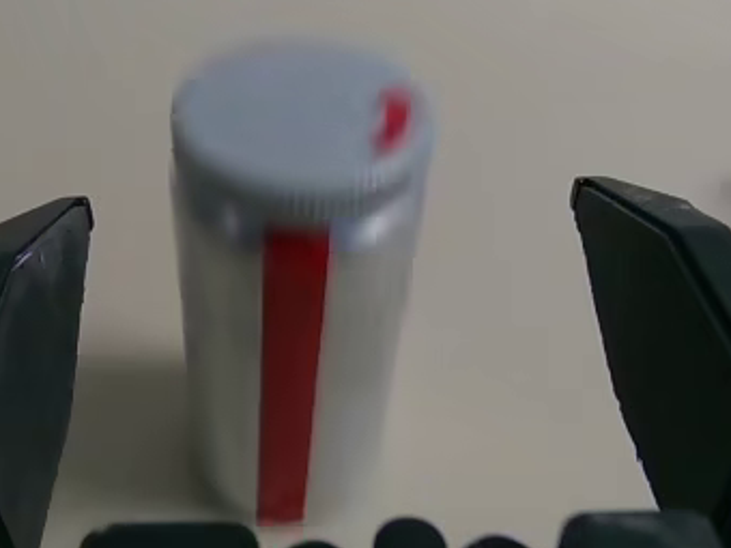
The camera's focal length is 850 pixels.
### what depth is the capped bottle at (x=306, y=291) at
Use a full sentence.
The distance between the camera and the capped bottle at (x=306, y=291) comes out to 6.1 inches.

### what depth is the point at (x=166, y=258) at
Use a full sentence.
The distance between the camera and the point at (x=166, y=258) comes out to 10.5 inches.

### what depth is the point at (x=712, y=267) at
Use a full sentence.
The distance between the camera and the point at (x=712, y=267) comes out to 3.7 inches.

